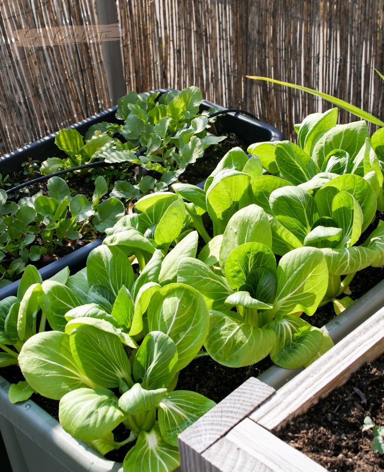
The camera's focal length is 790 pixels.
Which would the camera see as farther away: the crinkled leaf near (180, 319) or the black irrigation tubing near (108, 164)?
the black irrigation tubing

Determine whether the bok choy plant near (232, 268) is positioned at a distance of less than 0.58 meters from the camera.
no

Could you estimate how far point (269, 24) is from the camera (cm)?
Looks like 163.4 centimeters.

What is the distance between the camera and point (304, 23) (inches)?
62.7 inches, roughly.

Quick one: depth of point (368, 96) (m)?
Close to 1.624 meters.

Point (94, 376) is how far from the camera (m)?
0.970 meters or so.

